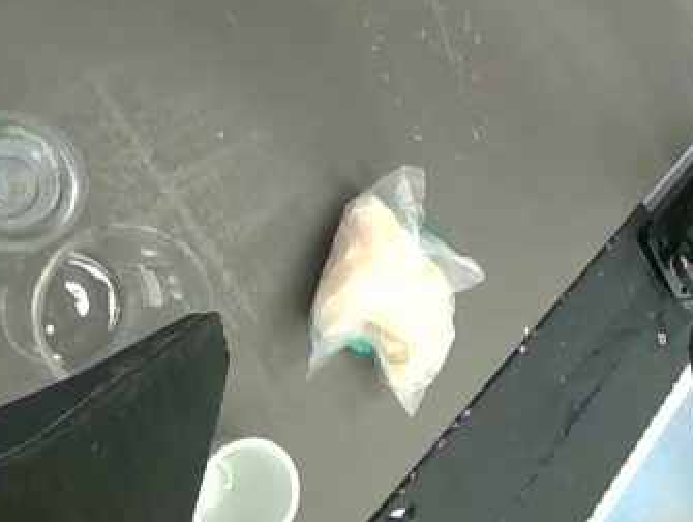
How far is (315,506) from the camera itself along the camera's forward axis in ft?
1.262

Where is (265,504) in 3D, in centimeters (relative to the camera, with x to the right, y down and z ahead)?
(-3.1, 9.7, 33.5)

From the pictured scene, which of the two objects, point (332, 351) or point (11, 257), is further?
point (332, 351)

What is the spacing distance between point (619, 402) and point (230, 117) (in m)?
0.306

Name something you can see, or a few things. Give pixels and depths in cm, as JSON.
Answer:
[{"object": "small white round dish", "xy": [247, 496], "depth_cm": 33.2}, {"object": "pale yellowish packet", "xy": [381, 293], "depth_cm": 36.7}]

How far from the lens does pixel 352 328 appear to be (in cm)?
36.6

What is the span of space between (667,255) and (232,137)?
1.044 ft

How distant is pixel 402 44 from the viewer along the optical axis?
0.422m

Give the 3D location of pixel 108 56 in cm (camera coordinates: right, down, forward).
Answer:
(-9.5, -8.3, 33.8)

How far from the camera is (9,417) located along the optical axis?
0.101 meters

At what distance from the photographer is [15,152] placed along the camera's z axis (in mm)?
236

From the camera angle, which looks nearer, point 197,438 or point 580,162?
point 197,438

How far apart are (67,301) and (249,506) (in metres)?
0.107

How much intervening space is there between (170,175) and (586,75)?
287mm

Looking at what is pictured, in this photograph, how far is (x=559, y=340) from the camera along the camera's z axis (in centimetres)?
47.9

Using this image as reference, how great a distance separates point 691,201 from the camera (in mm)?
546

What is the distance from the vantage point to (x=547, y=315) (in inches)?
18.77
